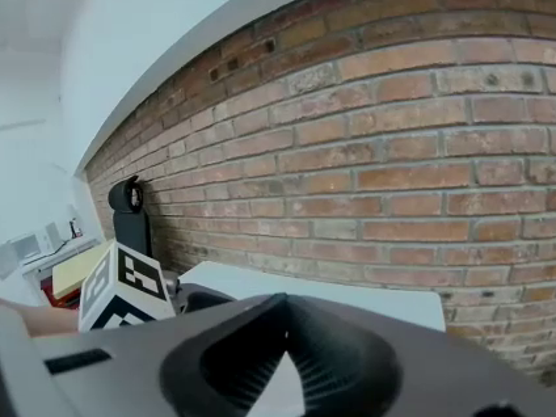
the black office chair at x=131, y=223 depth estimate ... 721 mm
